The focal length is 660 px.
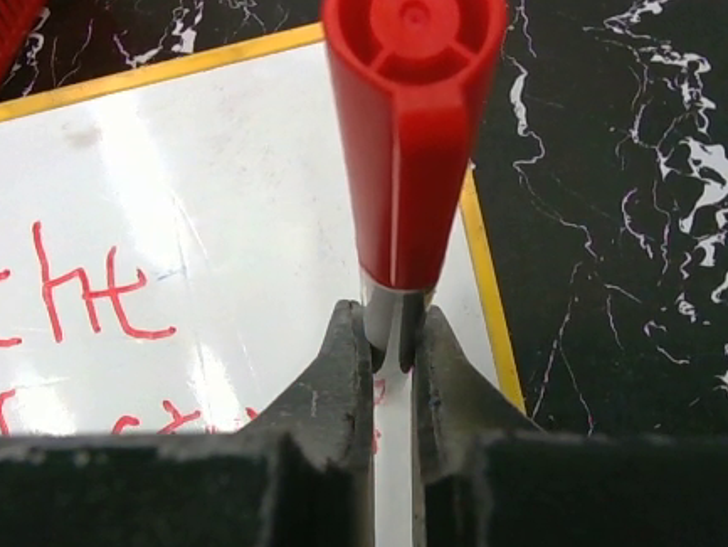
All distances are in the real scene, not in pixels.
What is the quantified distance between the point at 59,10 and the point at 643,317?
506 millimetres

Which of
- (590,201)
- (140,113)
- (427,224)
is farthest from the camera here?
(590,201)

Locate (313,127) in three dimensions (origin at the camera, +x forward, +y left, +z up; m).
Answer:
(0.196, 0.015, 0.044)

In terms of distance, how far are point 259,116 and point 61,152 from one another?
6.4cm

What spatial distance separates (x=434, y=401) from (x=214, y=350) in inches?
4.84

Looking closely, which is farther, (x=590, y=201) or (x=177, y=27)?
(x=177, y=27)

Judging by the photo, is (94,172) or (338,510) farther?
(94,172)

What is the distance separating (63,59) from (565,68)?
36.7 centimetres

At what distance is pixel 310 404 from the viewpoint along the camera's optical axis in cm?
9.3

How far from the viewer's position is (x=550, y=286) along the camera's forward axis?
295 millimetres

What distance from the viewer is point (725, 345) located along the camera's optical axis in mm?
261

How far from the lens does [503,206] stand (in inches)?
12.80

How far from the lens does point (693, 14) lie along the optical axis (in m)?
0.365

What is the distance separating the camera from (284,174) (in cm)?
19.7

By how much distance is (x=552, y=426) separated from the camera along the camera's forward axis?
262 millimetres

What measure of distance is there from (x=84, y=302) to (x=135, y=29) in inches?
13.98

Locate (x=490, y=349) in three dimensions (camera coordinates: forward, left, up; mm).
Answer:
(190, -36, -22)

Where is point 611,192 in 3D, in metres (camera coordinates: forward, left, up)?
(0.314, -0.121, 0.040)

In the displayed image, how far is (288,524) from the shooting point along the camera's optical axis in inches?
1.81

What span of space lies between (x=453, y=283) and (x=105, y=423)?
11.6 centimetres

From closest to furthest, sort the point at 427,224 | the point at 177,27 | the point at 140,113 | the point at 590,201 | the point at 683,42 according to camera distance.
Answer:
the point at 427,224, the point at 140,113, the point at 590,201, the point at 683,42, the point at 177,27

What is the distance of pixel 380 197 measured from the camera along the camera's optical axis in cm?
6.0

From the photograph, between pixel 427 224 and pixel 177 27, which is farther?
pixel 177 27
